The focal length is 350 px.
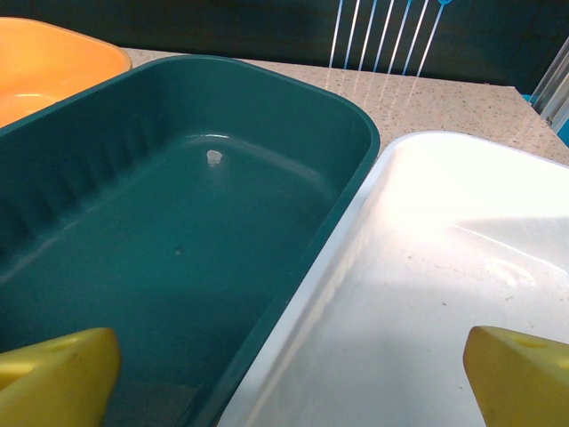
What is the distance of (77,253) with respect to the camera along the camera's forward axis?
0.649ft

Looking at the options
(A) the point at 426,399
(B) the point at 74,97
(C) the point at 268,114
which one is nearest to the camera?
(A) the point at 426,399

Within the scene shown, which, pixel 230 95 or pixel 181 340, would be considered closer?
pixel 181 340

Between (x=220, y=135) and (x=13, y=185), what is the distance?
0.468 ft

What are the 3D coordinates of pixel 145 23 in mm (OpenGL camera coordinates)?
(-161, 222, -396)

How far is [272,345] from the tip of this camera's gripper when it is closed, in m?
0.018

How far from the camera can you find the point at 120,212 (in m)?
0.222

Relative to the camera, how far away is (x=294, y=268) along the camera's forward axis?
0.429 ft

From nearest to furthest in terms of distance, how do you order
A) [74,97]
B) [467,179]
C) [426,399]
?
[426,399] → [74,97] → [467,179]

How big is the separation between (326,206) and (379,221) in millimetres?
37

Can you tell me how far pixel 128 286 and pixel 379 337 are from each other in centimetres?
13.6

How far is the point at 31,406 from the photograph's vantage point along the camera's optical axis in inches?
2.57

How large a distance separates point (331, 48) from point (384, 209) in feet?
0.878

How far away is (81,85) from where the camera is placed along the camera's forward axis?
0.945 ft

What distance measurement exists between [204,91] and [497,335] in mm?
242

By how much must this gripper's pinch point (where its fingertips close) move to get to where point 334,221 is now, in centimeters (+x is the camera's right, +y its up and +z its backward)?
(1.9, 3.3, -5.6)

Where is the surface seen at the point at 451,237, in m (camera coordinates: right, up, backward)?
(0.112, -0.014, -0.234)

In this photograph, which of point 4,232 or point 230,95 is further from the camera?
point 230,95

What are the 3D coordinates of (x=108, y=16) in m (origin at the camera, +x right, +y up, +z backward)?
(-0.202, 0.228, -0.392)

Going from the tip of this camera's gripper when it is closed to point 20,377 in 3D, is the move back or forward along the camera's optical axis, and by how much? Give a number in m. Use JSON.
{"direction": "back", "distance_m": 0.025}

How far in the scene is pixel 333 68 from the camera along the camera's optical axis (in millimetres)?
426

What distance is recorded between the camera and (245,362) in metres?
0.105

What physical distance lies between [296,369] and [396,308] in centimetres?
7.0

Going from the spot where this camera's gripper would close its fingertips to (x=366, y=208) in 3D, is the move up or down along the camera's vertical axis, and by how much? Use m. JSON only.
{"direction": "up", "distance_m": 0.039}

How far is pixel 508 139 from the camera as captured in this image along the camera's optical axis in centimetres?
33.9

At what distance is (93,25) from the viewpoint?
1.306 feet
